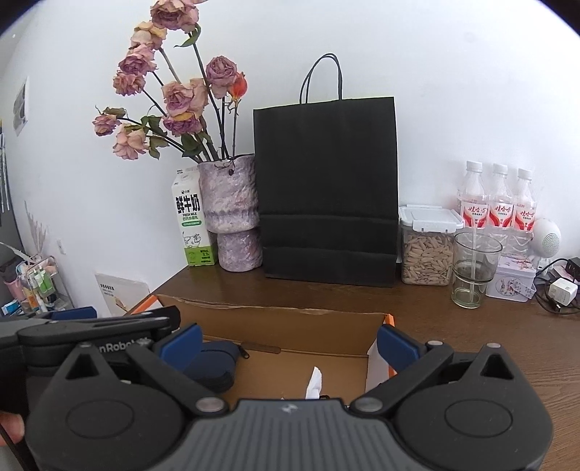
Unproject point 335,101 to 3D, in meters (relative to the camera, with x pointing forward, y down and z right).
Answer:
(0.387, -0.265, 0.073)

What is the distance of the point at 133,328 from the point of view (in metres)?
0.13

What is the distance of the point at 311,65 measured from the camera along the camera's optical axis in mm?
442

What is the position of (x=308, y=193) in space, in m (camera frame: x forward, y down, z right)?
(0.462, -0.119, 0.030)

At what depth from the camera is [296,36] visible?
41.8 centimetres

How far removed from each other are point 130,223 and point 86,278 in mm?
636

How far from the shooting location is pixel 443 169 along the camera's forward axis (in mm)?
451

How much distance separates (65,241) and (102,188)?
0.61 metres

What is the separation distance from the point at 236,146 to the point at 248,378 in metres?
0.49

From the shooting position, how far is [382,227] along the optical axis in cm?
43.2

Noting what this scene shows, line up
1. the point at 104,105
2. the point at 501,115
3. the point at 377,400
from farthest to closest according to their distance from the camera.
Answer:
the point at 104,105
the point at 501,115
the point at 377,400

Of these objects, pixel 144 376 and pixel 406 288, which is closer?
pixel 144 376

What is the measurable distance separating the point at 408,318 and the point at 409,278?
0.10 m

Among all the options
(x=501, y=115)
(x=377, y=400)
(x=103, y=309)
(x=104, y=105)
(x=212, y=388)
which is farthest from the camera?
(x=103, y=309)

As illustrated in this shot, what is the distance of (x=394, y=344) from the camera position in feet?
0.36

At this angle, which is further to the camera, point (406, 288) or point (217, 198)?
point (217, 198)

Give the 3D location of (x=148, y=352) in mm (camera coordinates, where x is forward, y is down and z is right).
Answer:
(78, 31, -48)

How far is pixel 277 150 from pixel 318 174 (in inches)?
3.41

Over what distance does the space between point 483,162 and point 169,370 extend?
0.59 meters

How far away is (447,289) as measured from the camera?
43.8 cm

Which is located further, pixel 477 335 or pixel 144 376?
pixel 477 335

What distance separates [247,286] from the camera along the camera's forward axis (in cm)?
53.2

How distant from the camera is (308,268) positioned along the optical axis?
1.687ft
